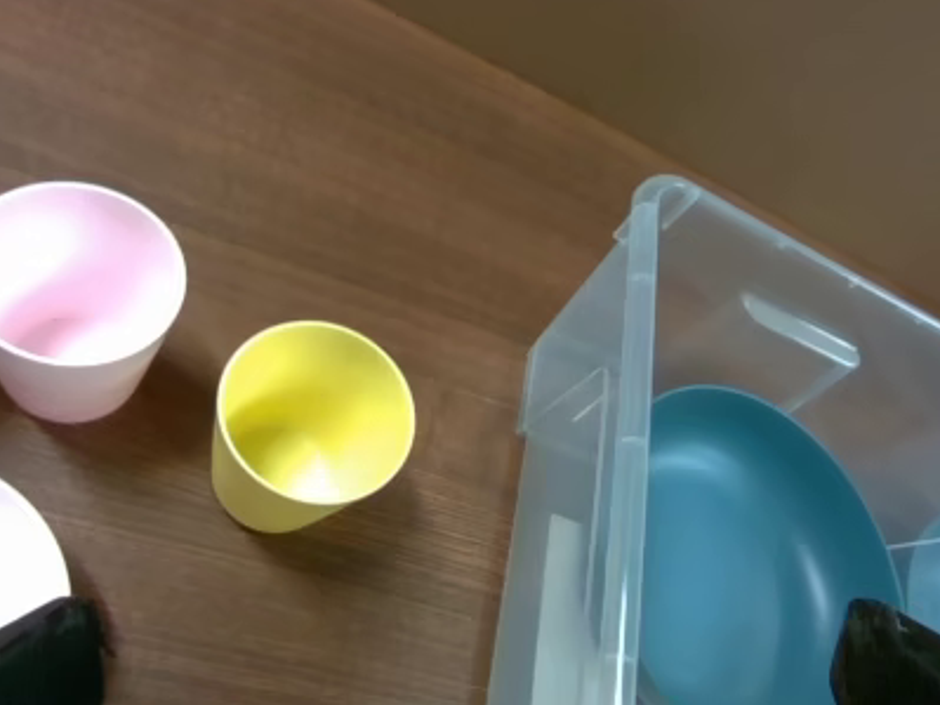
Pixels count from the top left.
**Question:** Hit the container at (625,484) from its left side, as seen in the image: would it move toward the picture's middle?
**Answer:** no

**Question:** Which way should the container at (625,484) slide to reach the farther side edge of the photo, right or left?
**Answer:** left

